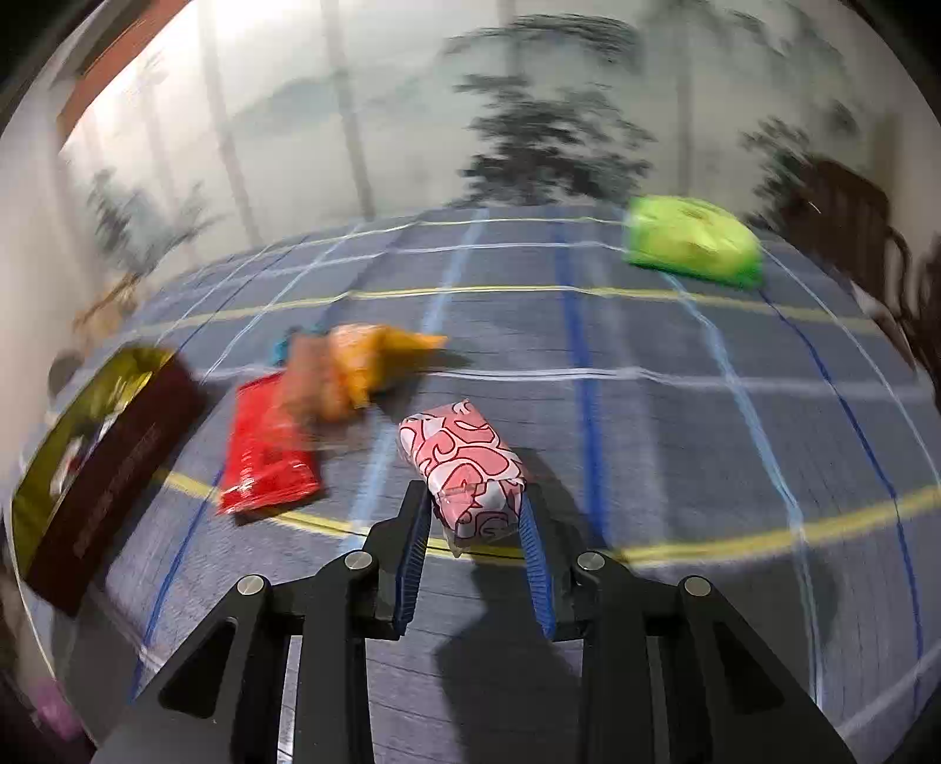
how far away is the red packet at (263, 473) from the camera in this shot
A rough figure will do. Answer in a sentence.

The picture puts the red packet at (263, 473) at a depth of 164 mm.

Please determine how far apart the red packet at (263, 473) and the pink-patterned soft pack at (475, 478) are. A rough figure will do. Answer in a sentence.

The Euclidean distance from the red packet at (263, 473) to the pink-patterned soft pack at (475, 478) measures 123 mm.

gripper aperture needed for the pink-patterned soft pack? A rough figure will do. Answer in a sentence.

Width-wise, the pink-patterned soft pack comes in at 30 mm.

